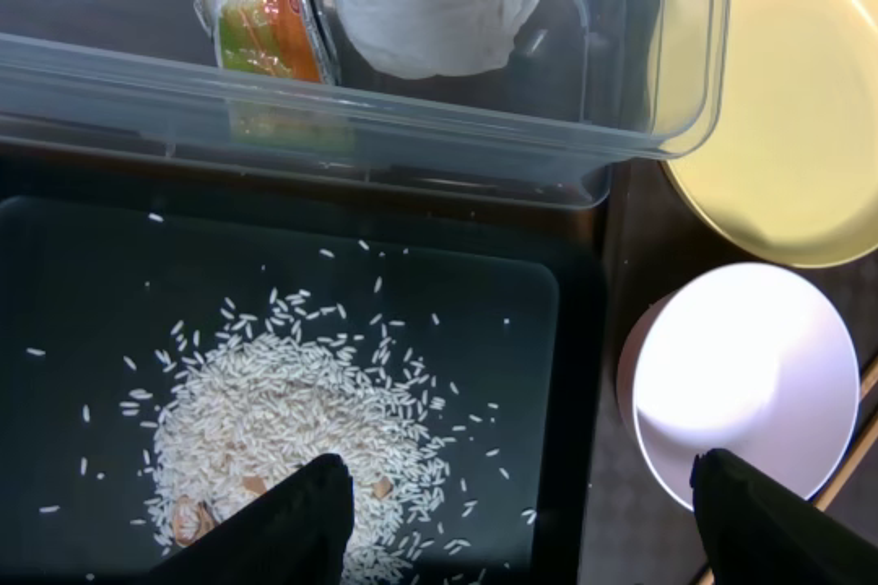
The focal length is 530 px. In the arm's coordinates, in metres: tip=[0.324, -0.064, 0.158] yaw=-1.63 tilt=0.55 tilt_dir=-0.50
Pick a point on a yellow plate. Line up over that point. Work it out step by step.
Yellow plate: at (804, 177)
Spot straight below the gripper: (430, 374)
Error right in the picture ~ 0.210 m
Error up in the picture ~ 0.110 m
Picture right, in the arm's axes = (cos(yaw), sin(yaw)) = (cos(-1.63), sin(-1.63)) = (-0.059, -0.998)
Picture up, in the arm's axes = (-sin(yaw), cos(yaw)) = (0.998, -0.059)
Move = error right * picture right + error up * picture up = 0.210 * (-0.059, -0.998) + 0.110 * (0.998, -0.059) = (0.097, -0.216) m
Target = tip + move = (0.324, -0.064) + (0.097, -0.216) = (0.421, -0.280) m
Distance to move = sqrt(0.097**2 + (-0.216)**2) = 0.237 m
Already lined up (within 0.02 m)? 0.237 >= 0.02, so no
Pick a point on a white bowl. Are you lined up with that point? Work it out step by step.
White bowl: at (738, 381)
Spot straight below the gripper: (430, 374)
Error right in the picture ~ 0.166 m
Error up in the picture ~ -0.006 m
Picture right, in the arm's axes = (cos(yaw), sin(yaw)) = (cos(-1.63), sin(-1.63)) = (-0.059, -0.998)
Picture up, in the arm's axes = (-sin(yaw), cos(yaw)) = (0.998, -0.059)
Move = error right * picture right + error up * picture up = 0.166 * (-0.059, -0.998) + (-0.006) * (0.998, -0.059) = (-0.016, -0.165) m
Target = tip + move = (0.324, -0.064) + (-0.016, -0.165) = (0.308, -0.229) m
Distance to move = sqrt((-0.016)**2 + (-0.165)**2) = 0.166 m
Lined up (within 0.02 m)? 0.166 >= 0.02, so no
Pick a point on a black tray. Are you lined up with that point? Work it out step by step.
Black tray: at (82, 249)
Spot straight below the gripper: (430, 374)
Error right in the picture ~ -0.146 m
Error up in the picture ~ 0.054 m
Picture right, in the arm's axes = (cos(yaw), sin(yaw)) = (cos(-1.63), sin(-1.63)) = (-0.059, -0.998)
Picture up, in the arm's axes = (-sin(yaw), cos(yaw)) = (0.998, -0.059)
Move = error right * picture right + error up * picture up = -0.146 * (-0.059, -0.998) + 0.054 * (0.998, -0.059) = (0.063, 0.143) m
Target = tip + move = (0.324, -0.064) + (0.063, 0.143) = (0.387, 0.079) m
Distance to move = sqrt(0.063**2 + 0.143**2) = 0.156 m
Lined up (within 0.02 m)? 0.156 >= 0.02, so no
